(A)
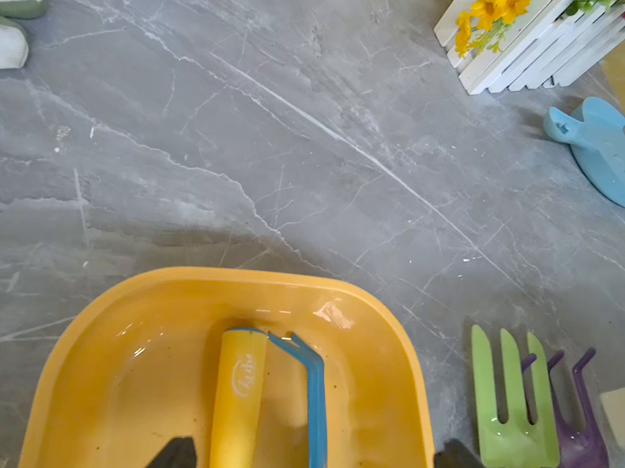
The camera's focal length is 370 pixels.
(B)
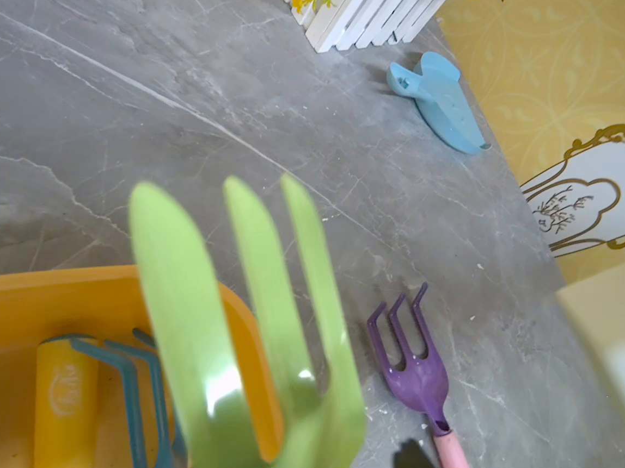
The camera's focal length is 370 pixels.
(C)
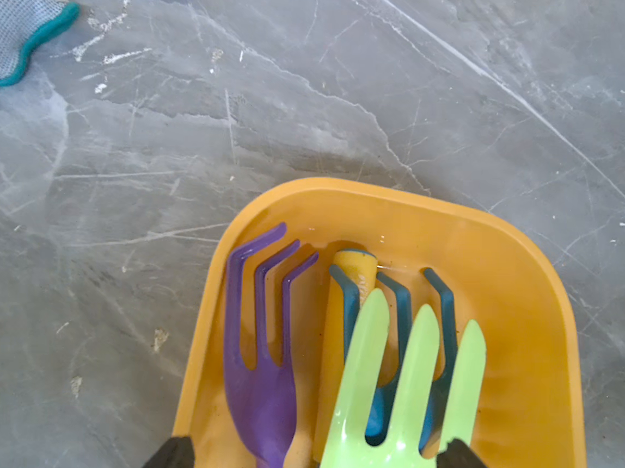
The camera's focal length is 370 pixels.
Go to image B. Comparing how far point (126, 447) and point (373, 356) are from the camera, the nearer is point (126, 447).
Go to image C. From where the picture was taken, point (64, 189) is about two hundred seven millimetres away.
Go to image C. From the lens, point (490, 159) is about two hundred sixty-eight millimetres away.
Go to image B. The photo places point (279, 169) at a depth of three hundred seventeen millimetres.
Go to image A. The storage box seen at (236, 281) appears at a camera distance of one hundred sixty-seven millimetres.
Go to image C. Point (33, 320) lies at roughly one hundred eighty-five millimetres from the camera.
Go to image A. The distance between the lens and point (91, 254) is two hundred ten millimetres.
